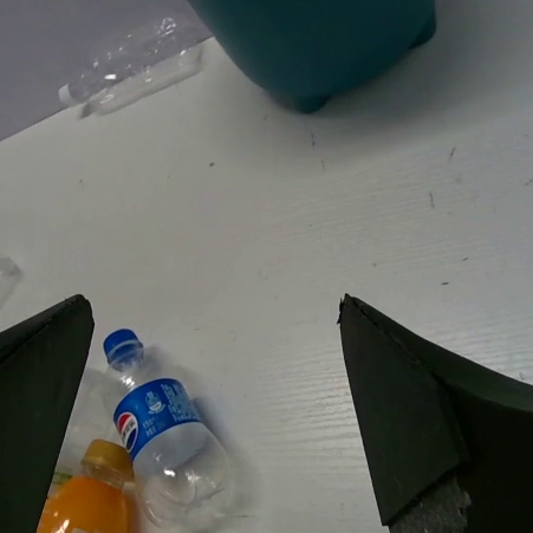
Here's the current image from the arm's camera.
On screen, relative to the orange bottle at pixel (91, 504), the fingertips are higher.
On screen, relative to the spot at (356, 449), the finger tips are higher.
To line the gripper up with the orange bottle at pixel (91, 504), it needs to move 9 cm to the left.
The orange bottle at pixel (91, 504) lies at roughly 32 cm from the camera.
